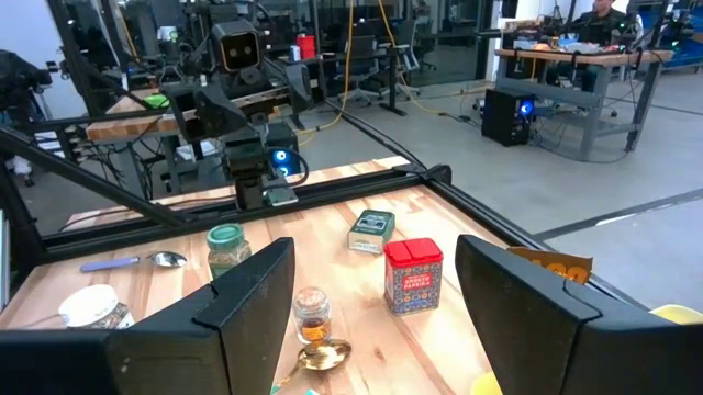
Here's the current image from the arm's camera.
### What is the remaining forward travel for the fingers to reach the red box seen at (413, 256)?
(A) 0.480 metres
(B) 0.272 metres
(B)

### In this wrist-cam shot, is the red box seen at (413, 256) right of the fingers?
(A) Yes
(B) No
(A)

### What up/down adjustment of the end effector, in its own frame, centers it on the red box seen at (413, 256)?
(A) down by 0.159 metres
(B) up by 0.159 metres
(A)

